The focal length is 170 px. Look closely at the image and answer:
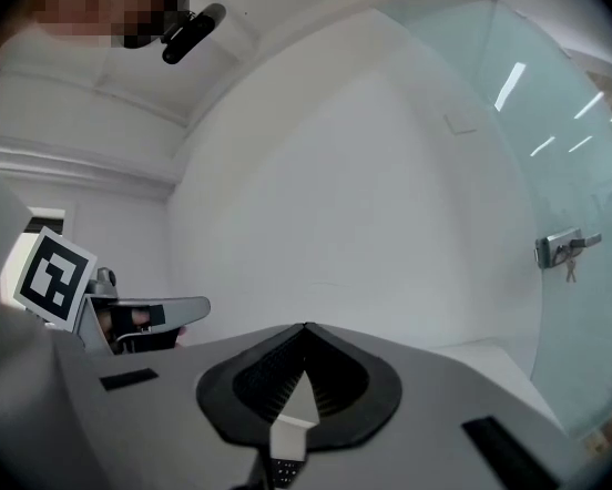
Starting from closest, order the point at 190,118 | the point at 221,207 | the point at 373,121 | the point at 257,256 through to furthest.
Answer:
1. the point at 373,121
2. the point at 257,256
3. the point at 221,207
4. the point at 190,118

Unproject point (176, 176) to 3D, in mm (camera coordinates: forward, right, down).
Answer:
(1278, -1215, -639)

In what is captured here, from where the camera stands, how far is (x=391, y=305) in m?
0.473

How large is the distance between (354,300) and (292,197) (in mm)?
453

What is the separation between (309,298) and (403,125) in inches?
27.63

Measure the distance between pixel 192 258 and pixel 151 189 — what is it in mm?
958

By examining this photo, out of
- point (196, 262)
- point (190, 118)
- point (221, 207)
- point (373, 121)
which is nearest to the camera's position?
point (373, 121)

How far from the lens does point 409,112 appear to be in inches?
17.05

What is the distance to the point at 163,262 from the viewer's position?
1.392 m

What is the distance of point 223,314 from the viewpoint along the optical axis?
0.890 m

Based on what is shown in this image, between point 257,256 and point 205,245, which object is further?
point 205,245

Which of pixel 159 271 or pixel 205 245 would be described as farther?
pixel 159 271

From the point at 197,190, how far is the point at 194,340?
3.936ft

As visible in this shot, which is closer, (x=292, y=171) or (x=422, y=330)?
(x=422, y=330)

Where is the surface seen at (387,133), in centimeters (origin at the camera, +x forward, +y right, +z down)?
(47.6, 27.9, -38.0)

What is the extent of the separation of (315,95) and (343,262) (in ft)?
2.438

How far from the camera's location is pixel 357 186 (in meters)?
0.533

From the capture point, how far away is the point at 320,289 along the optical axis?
0.592m

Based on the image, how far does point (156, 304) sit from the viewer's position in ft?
0.391

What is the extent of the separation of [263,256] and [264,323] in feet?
1.019

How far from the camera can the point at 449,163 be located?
0.387 metres

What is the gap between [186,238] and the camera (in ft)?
3.731

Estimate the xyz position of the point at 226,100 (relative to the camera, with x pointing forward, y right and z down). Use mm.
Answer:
(982, -616, -1126)
